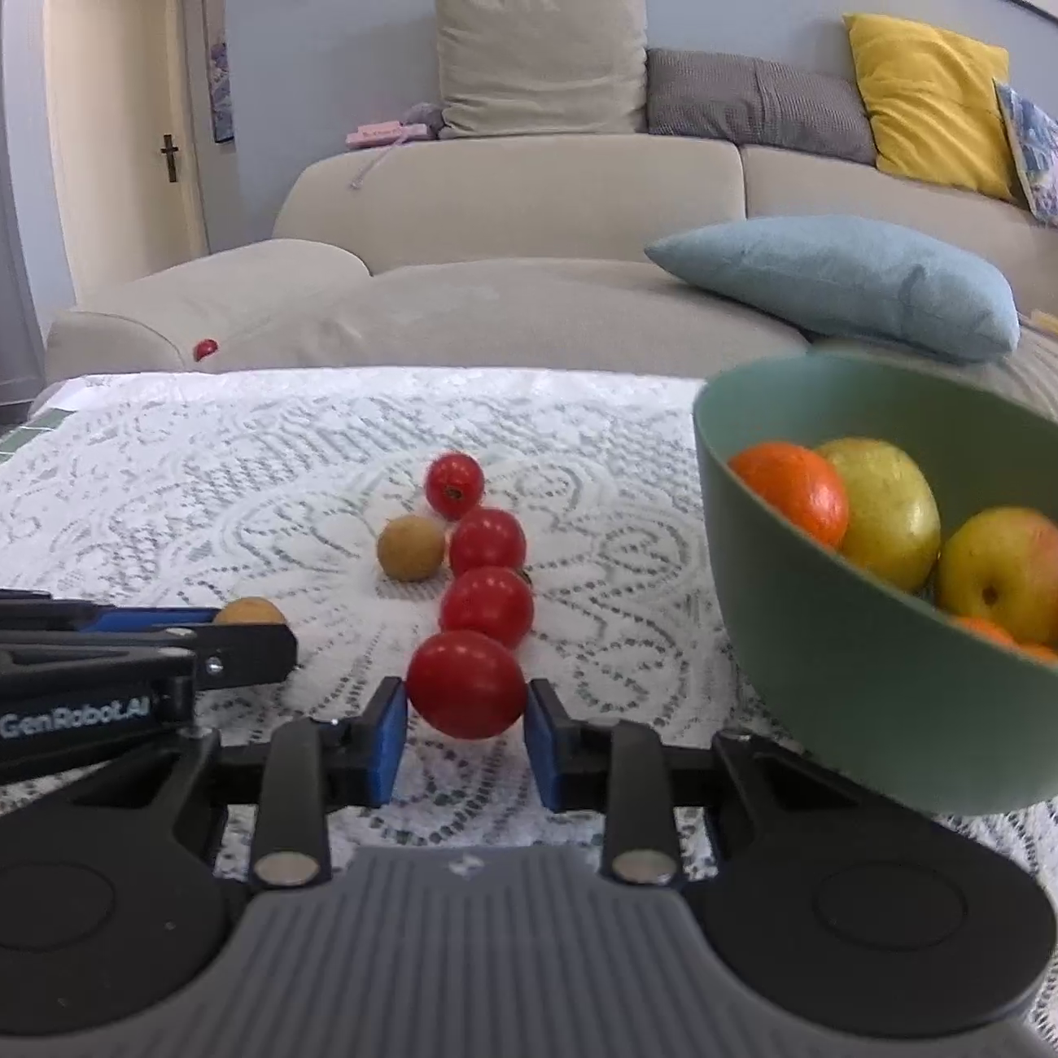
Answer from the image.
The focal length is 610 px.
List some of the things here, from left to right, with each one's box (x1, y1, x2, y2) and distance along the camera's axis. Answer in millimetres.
beige cushion: [46, 240, 369, 383], 706 mm
beige cushion: [205, 260, 807, 377], 594 mm
small brown round fruit: [213, 597, 286, 624], 186 mm
beige cushion: [276, 135, 745, 273], 990 mm
small brown round fruit: [377, 515, 446, 583], 236 mm
beige cushion: [435, 0, 646, 137], 960 mm
light blue pillow: [646, 216, 1020, 361], 505 mm
gray pillow: [647, 49, 877, 164], 868 mm
yellow green apple: [817, 437, 941, 592], 166 mm

